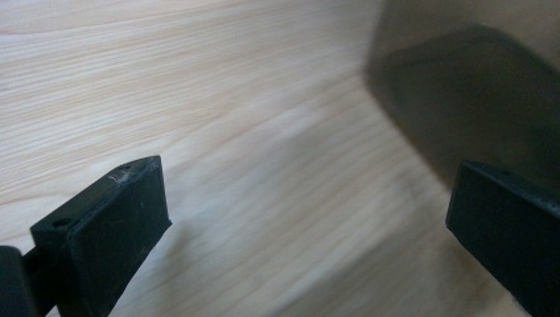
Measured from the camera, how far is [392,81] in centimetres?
15.7

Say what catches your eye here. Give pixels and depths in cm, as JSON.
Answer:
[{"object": "box wall", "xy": [476, 99], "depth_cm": 15.7}]

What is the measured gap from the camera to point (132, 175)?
0.239 ft

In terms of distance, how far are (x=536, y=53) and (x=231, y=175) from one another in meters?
0.210

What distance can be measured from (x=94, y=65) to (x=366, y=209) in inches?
5.72

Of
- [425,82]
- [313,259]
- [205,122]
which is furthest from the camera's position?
[425,82]

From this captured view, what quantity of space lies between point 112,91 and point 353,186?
0.388 ft

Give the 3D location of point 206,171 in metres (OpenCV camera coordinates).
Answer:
(-0.030, 0.005, 0.118)

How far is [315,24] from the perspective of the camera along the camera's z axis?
175mm

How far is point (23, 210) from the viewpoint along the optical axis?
0.337 ft

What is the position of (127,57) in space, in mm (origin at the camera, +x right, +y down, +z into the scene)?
(-78, -52, 145)

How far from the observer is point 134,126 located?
125mm

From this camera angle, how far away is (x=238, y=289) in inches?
3.85

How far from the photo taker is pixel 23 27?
0.485 feet

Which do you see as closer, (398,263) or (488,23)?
(398,263)

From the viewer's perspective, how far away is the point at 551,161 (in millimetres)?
140

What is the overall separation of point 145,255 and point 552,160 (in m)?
0.184

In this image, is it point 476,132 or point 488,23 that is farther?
point 488,23
